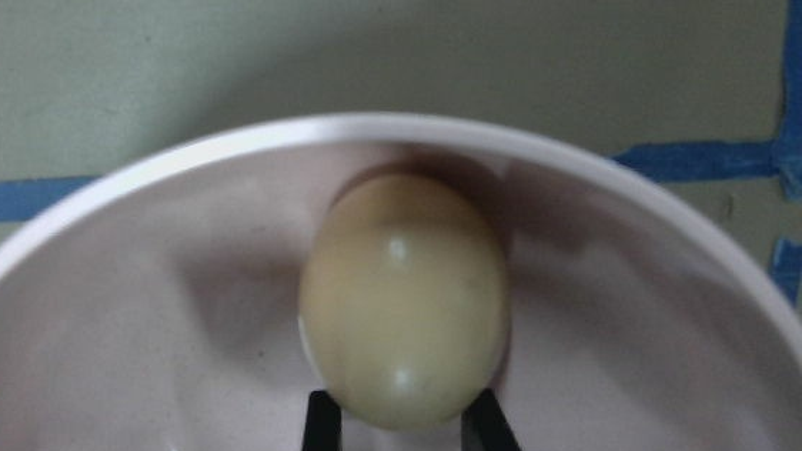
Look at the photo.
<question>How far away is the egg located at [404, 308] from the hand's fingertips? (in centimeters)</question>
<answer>Around 4.9 centimeters, I'd say.</answer>
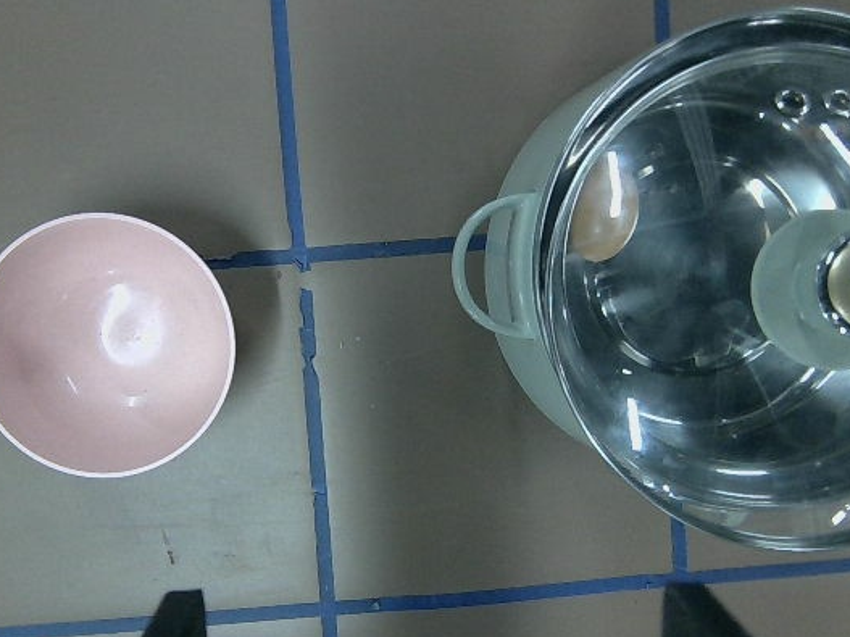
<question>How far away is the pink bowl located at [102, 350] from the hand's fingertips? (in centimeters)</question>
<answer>Around 36.9 centimeters, I'd say.</answer>
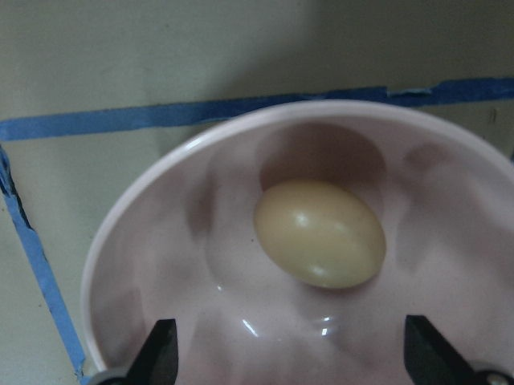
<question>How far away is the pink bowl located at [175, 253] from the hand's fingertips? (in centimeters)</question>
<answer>Around 5.8 centimeters, I'd say.</answer>
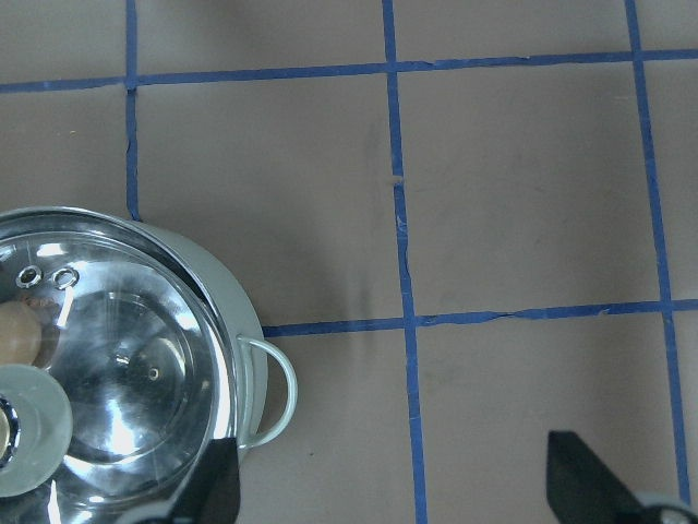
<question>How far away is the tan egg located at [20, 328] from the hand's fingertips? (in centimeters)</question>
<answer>Around 34.9 centimeters, I'd say.</answer>
